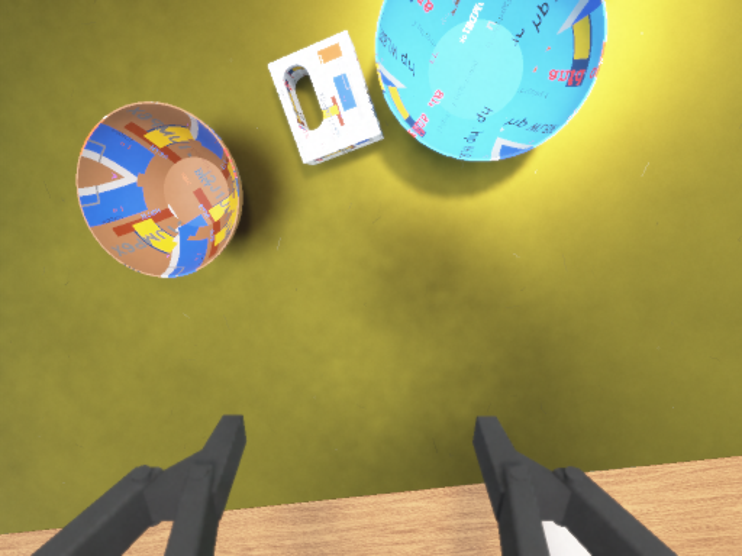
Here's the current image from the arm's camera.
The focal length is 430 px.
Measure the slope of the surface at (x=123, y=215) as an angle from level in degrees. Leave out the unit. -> 59
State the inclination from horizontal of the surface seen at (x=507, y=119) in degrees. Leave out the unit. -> 50
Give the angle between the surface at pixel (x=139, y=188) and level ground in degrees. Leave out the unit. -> 52
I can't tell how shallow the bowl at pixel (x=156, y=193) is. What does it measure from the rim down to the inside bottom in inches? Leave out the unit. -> 2
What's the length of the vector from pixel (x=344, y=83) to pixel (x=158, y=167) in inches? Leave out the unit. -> 6
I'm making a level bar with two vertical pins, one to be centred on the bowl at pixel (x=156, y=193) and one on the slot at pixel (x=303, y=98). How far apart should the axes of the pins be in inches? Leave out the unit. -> 4
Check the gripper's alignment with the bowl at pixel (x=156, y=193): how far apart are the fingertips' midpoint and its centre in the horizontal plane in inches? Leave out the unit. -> 6
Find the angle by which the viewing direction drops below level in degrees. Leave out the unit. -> 77
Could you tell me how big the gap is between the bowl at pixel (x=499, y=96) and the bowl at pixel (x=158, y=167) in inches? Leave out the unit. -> 4
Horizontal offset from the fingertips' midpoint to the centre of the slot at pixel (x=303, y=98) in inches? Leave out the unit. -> 6
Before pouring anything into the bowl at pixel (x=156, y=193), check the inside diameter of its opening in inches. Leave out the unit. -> 4
